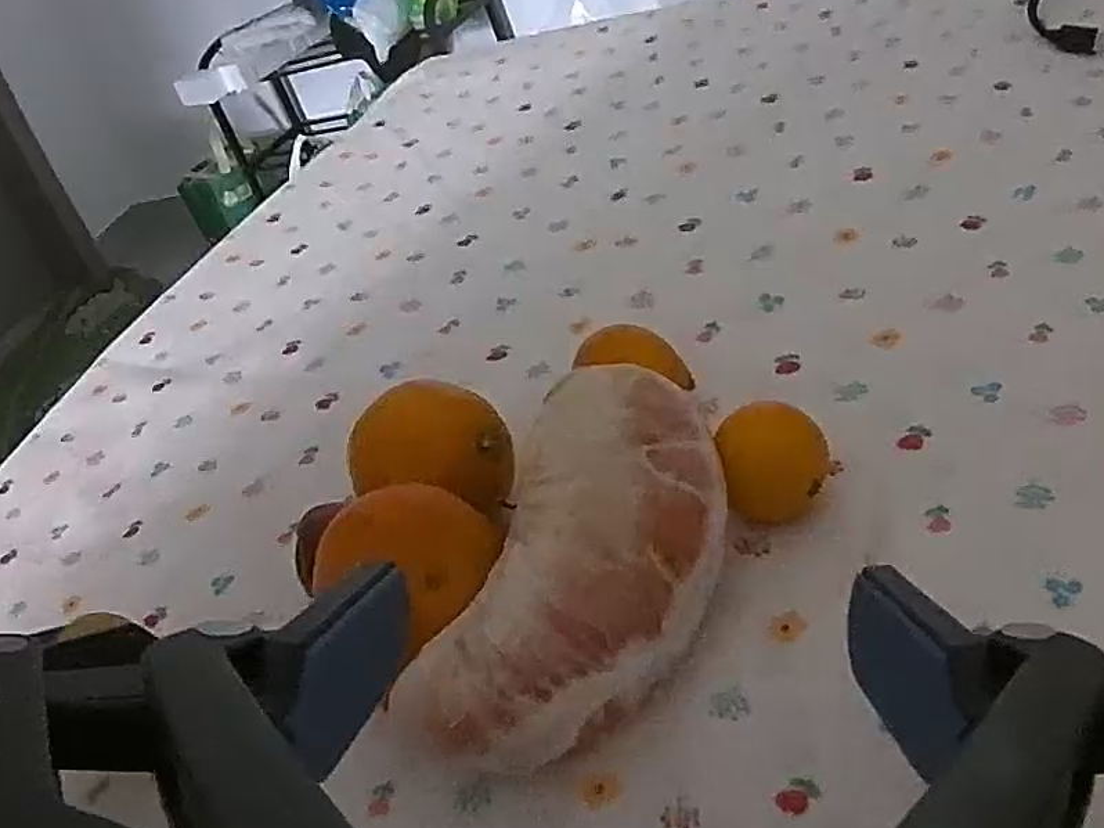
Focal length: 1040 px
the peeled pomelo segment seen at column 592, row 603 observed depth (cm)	18
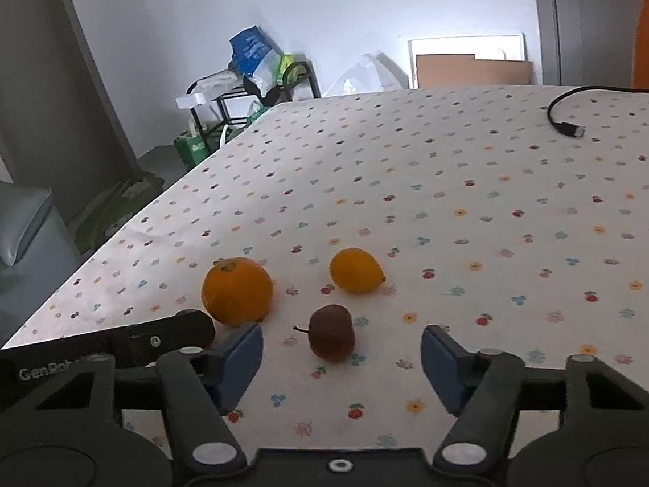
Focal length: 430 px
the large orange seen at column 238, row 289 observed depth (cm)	22
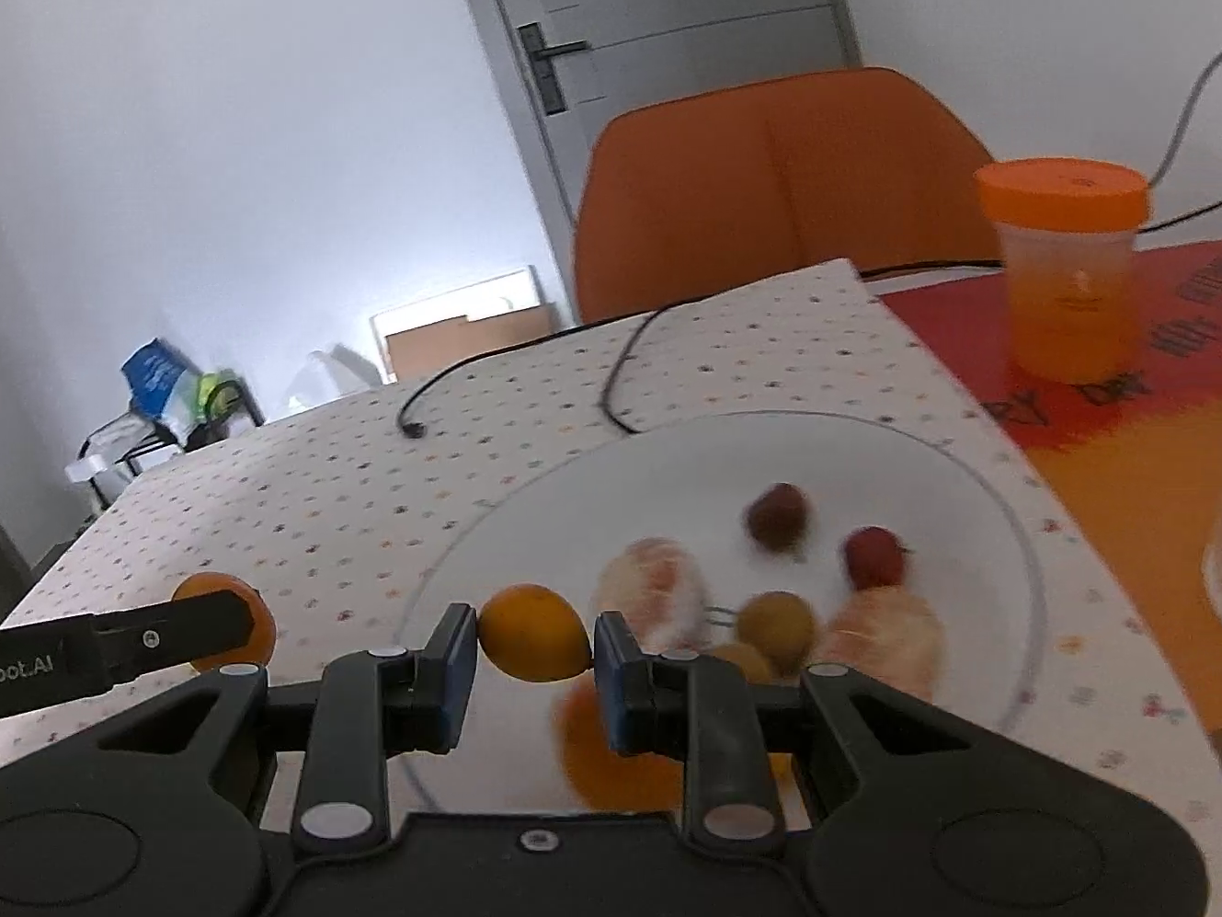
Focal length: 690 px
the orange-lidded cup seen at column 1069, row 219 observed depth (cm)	24
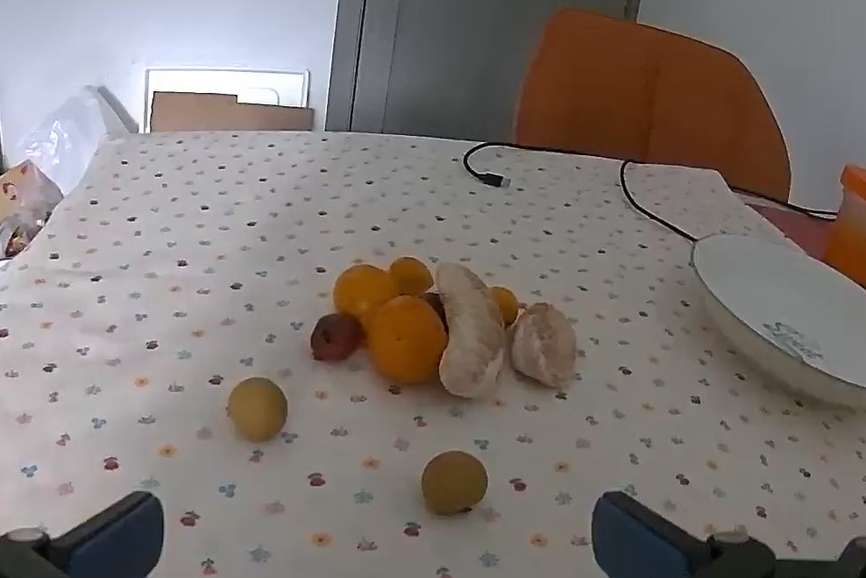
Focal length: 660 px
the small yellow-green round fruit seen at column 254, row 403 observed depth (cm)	28
